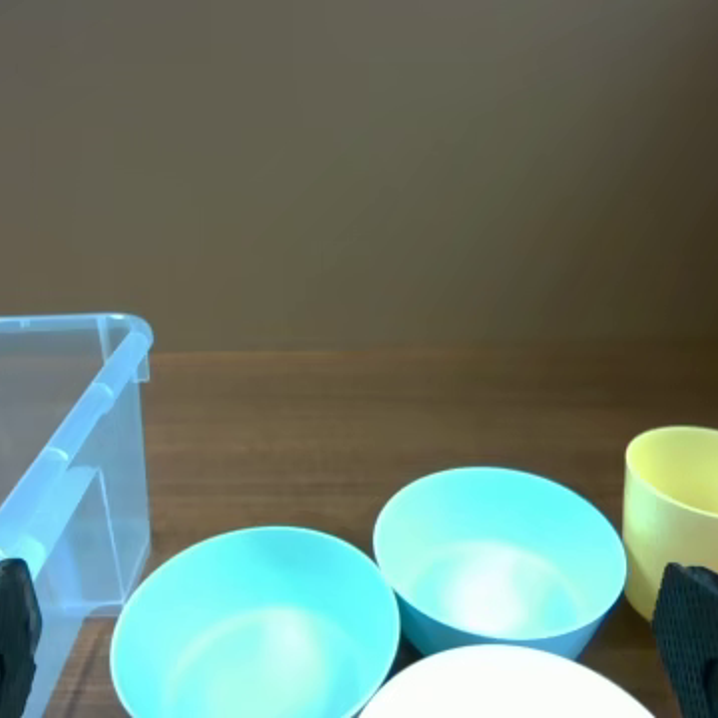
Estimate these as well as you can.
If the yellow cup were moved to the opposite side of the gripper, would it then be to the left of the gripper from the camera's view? Yes.
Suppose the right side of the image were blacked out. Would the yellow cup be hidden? Yes.
